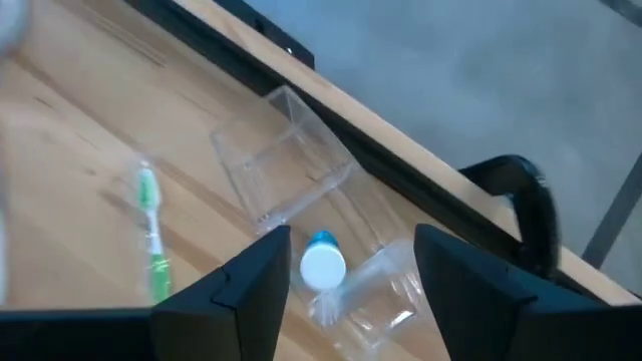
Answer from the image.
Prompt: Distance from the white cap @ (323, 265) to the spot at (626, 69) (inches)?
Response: 55.9 in.

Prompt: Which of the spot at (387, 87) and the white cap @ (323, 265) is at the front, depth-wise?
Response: The white cap @ (323, 265).

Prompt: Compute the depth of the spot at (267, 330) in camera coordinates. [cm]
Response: 7.8 cm.

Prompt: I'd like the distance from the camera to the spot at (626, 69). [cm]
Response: 107.7 cm.

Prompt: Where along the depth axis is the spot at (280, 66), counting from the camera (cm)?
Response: 26.1 cm.

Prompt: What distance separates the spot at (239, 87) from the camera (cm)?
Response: 27.1 cm.

